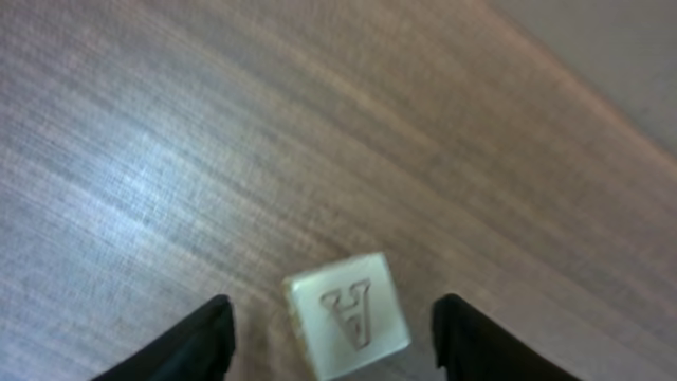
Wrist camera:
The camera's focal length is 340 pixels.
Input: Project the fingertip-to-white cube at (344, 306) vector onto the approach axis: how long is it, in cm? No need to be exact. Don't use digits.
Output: One centimetre.
